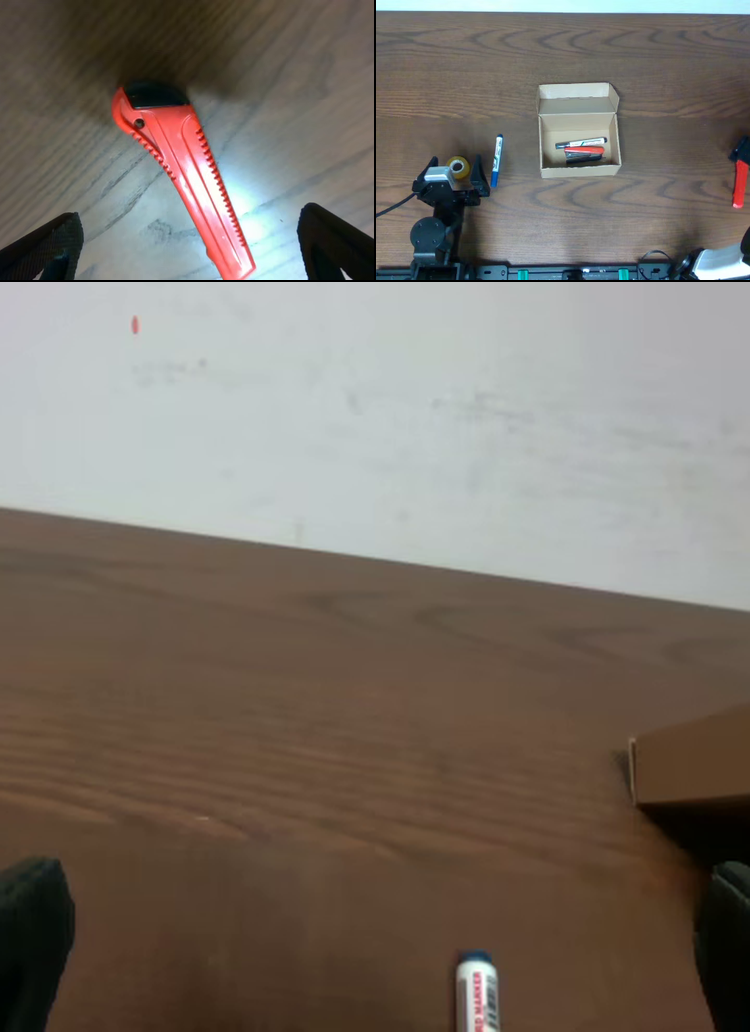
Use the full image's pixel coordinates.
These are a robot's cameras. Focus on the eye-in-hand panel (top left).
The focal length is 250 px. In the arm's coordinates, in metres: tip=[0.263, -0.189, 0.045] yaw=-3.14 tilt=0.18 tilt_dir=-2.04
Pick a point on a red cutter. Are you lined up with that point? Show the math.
Red cutter: at (182, 168)
Spot straight below the gripper: (177, 183)
Offset right in the image ~ 0.003 m
Offset up in the image ~ 0.009 m
Image right, in the arm's axes = (cos(yaw), sin(yaw)) = (cos(-3.14), sin(-3.14)) = (-1.000, -0.002)
Image up, in the arm's axes = (-sin(yaw), cos(yaw)) = (0.002, -1.000)
Move = offset right * image right + offset up * image up = 0.003 * (-1.000, -0.002) + 0.009 * (0.002, -1.000) = (-0.003, -0.009) m
Goal = tip + move = (0.263, -0.189) + (-0.003, -0.009) = (0.260, -0.198) m
Length of the move = sqrt((-0.003)**2 + (-0.009)**2) = 0.009 m
Lined up (within 0.02 m)? 0.009 < 0.02, so yes
